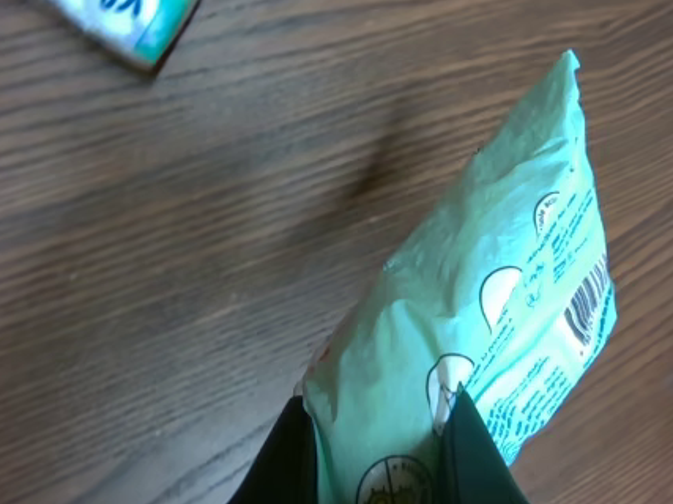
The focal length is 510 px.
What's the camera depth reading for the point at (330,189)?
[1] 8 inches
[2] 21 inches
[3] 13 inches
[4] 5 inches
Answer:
[1] 8 inches
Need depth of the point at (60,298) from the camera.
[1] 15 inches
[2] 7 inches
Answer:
[2] 7 inches
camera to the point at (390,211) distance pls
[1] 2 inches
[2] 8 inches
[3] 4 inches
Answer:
[2] 8 inches
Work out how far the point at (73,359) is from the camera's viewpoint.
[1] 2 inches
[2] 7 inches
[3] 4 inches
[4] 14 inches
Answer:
[2] 7 inches
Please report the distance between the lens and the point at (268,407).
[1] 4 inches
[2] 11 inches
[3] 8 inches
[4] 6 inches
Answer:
[3] 8 inches
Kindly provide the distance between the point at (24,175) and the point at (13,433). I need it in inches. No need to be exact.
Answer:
3 inches
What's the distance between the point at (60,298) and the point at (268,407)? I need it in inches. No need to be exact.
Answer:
3 inches
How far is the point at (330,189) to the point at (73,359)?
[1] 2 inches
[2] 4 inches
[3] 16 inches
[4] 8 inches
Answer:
[2] 4 inches
